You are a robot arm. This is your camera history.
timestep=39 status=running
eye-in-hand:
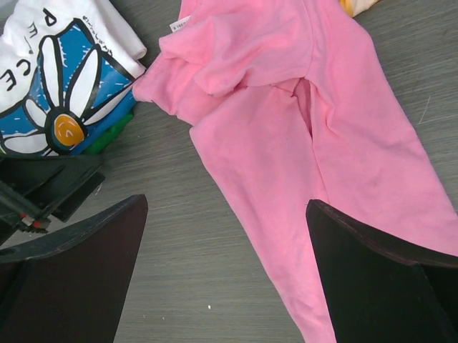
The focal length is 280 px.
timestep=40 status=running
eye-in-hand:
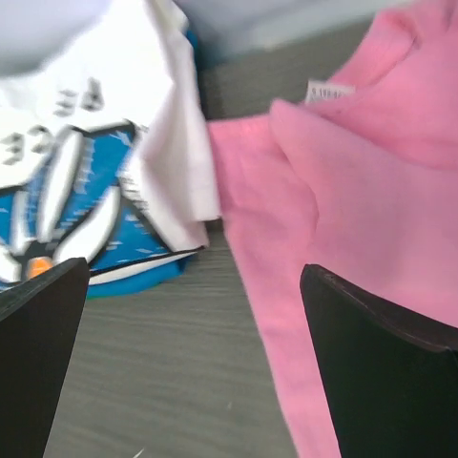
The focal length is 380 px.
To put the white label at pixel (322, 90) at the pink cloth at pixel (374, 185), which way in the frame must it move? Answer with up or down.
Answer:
down
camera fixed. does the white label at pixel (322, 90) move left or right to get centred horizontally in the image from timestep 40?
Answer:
left
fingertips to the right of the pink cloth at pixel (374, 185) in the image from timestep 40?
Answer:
no
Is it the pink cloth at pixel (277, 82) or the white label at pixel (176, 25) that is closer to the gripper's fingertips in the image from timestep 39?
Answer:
the pink cloth
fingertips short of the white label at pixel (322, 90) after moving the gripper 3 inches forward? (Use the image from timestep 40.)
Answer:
yes
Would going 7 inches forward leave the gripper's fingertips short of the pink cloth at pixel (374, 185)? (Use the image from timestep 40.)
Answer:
no
